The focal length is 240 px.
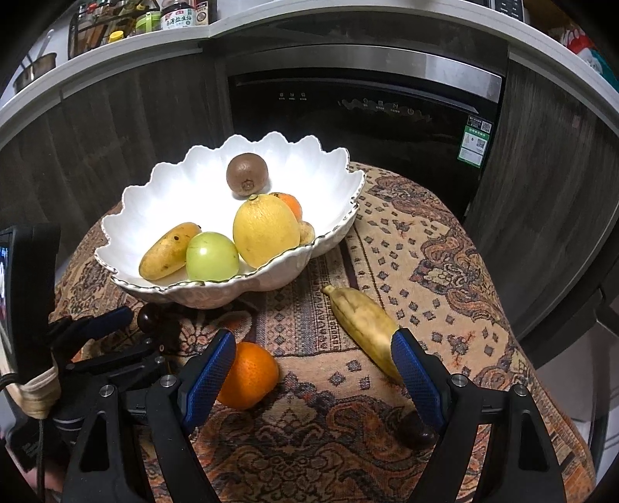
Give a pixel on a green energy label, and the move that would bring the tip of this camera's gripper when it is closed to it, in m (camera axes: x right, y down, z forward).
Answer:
(474, 142), offset (0.268, -0.242, 0.159)

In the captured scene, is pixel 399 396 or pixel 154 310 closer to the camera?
pixel 399 396

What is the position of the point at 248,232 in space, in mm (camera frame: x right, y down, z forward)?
(-47, -25, 172)

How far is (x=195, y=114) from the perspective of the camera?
1.511 ft

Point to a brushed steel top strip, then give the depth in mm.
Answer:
[367,65], 294 mm

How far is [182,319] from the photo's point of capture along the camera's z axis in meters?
0.184

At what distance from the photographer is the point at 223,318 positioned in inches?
7.36

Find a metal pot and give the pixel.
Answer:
(37, 71)

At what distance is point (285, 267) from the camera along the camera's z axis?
14.5cm

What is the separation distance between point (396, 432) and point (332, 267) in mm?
152

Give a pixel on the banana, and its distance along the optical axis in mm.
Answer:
(366, 329), 154 mm

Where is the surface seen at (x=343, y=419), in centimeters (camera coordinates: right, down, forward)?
(2.0, 9.9, 13.1)

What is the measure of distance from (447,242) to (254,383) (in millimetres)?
245

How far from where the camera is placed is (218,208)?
28.6 centimetres

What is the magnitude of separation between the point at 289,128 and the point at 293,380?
19.82 inches

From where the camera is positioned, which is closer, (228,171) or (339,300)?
(339,300)

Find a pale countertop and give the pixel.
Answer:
[207, 31]

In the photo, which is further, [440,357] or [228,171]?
[228,171]

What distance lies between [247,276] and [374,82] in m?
0.401

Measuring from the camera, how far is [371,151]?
415 millimetres

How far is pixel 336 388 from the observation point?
0.482 feet

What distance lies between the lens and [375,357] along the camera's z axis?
14.9 cm
